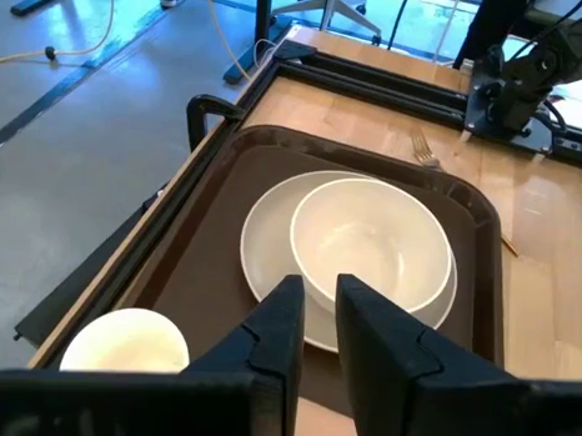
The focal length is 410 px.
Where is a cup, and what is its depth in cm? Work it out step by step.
Position in the image: (124, 346)
Edges: (73, 339), (185, 341)
Size in the image = √((185 - 73)² + (341 - 339)²) = 112 px
Actual size ≈ 7.9 cm
Depth = focal length × actual size / size in the image = 410 × 7.9 / 112 = 28.9 cm
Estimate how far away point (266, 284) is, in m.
0.413
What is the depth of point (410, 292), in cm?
39.3
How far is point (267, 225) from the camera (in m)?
0.456
